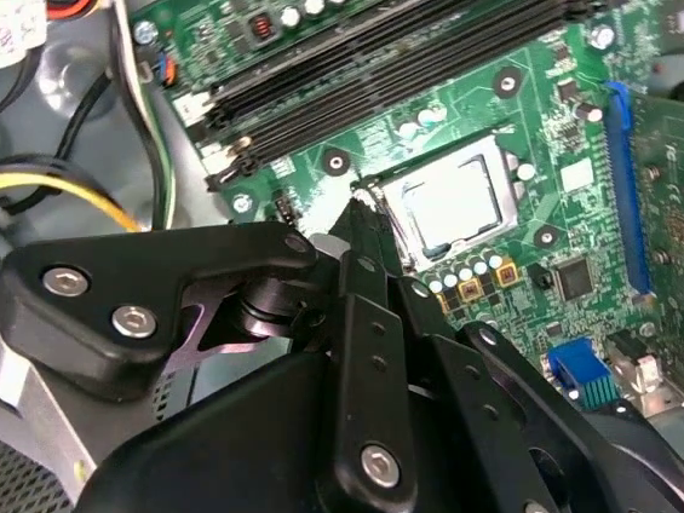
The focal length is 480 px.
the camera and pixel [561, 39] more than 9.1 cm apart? Yes.
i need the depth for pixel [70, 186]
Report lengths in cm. ~14.9 cm.
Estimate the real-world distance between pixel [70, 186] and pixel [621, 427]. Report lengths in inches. ~8.9 in.
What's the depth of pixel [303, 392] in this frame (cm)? ~7.8 cm.
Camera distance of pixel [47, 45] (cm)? ~17.7 cm.
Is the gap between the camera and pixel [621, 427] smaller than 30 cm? Yes.
